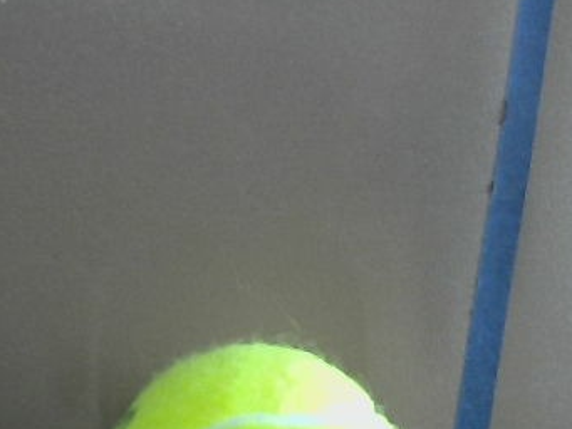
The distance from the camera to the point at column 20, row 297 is 7.3 inches.
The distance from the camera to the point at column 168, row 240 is 7.6 inches.
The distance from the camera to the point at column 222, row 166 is 7.7 inches.
